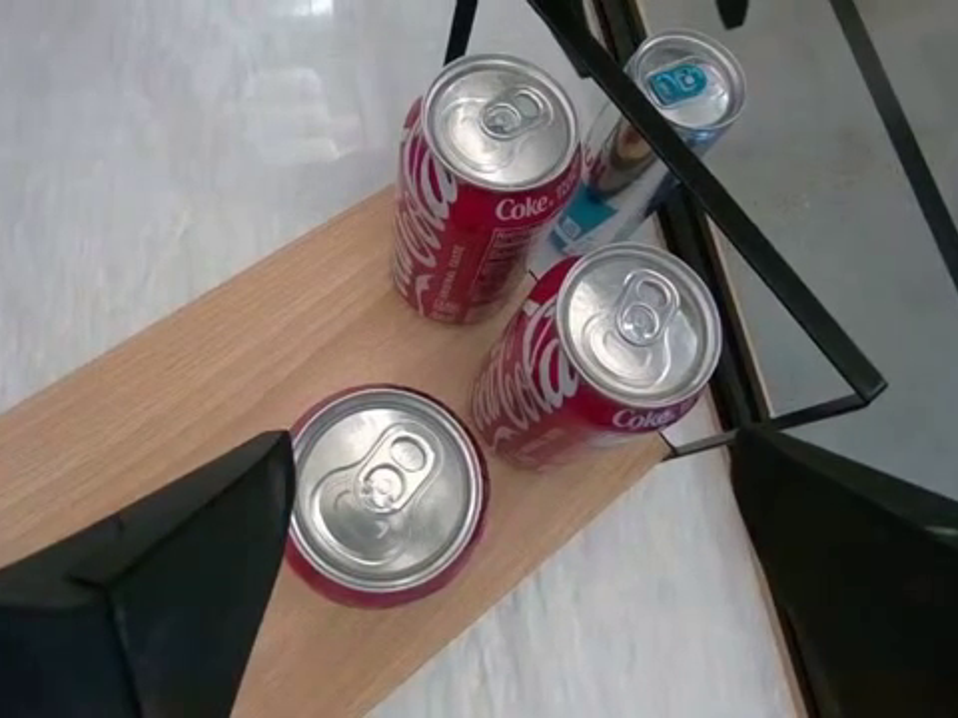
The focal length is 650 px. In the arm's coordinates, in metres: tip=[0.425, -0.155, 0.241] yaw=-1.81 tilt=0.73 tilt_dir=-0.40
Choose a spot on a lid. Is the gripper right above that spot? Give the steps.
Lid: pixel (501, 130)
Where the gripper would land: (447, 520)
Error right in the image ≈ 0.017 m
Error up in the image ≈ 0.126 m
Image right, in the arm's axes = (cos(yaw), sin(yaw)) = (cos(-1.81), sin(-1.81)) = (-0.237, -0.972)
Image up, in the arm's axes = (-sin(yaw), cos(yaw)) = (0.972, -0.237)
Move = error right × image right + error up × image up = 0.017 × (-0.237, -0.972) + 0.126 × (0.972, -0.237) = (0.118, -0.046) m
Target = tip + move = (0.425, -0.155) + (0.118, -0.046) = (0.543, -0.201) m
Length of the move = √(0.118² + (-0.046)²) = 0.127 m
Lined up (within 0.02 m)? 0.127 ≥ 0.02, so no
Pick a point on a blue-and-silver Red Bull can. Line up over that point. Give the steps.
Blue-and-silver Red Bull can: pixel (687, 76)
Where the gripper would land: (447, 520)
Error right in the image ≈ 0.108 m
Error up in the image ≈ 0.193 m
Image right, in the arm's axes = (cos(yaw), sin(yaw)) = (cos(-1.81), sin(-1.81)) = (-0.237, -0.972)
Image up, in the arm's axes = (-sin(yaw), cos(yaw)) = (0.972, -0.237)
Move = error right × image right + error up × image up = 0.108 × (-0.237, -0.972) + 0.193 × (0.972, -0.237) = (0.162, -0.151) m
Target = tip + move = (0.425, -0.155) + (0.162, -0.151) = (0.587, -0.306) m
Length of the move = √(0.162² + (-0.151)²) = 0.221 m
Lined up before the move (within 0.02 m)? 0.221 ≥ 0.02, so no
